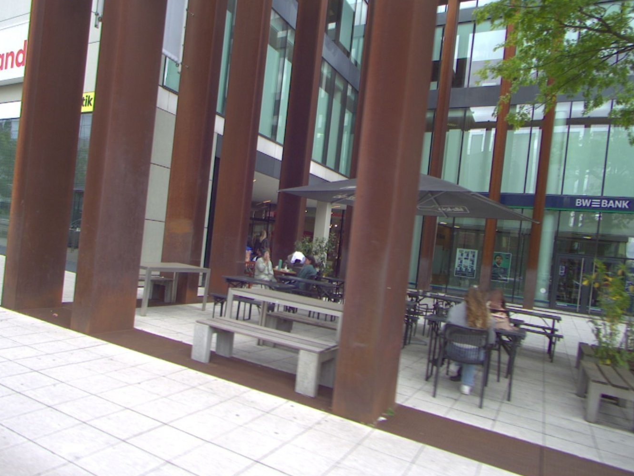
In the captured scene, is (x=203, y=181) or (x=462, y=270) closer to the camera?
(x=203, y=181)

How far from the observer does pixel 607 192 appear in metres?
20.4

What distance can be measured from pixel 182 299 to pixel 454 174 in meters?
16.8

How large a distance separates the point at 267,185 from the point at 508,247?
45.8 feet

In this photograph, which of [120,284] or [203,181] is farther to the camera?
[203,181]

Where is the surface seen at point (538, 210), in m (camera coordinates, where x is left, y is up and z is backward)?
(-8.38, 0.99, -18.98)

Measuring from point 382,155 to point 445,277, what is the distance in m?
22.4

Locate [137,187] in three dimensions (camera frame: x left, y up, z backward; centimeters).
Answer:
(236, 64, -596)

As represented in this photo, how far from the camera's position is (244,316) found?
864 centimetres

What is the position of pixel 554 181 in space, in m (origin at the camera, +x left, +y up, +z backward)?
(-9.81, 2.26, -20.82)

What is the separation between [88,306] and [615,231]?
20985 mm

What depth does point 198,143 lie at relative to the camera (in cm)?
892

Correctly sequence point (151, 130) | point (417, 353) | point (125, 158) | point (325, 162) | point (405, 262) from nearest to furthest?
point (405, 262), point (125, 158), point (151, 130), point (417, 353), point (325, 162)

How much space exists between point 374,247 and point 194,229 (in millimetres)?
5646

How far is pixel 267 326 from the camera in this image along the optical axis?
639cm

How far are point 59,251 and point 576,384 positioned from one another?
7.83m

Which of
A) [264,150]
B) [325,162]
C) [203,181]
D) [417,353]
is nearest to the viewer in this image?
[417,353]

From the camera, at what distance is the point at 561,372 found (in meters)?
7.94

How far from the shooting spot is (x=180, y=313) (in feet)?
25.7

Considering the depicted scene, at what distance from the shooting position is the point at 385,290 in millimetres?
3957

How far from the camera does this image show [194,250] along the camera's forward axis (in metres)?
8.93

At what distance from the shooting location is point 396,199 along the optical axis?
3.99 m

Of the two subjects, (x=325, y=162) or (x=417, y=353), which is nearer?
(x=417, y=353)
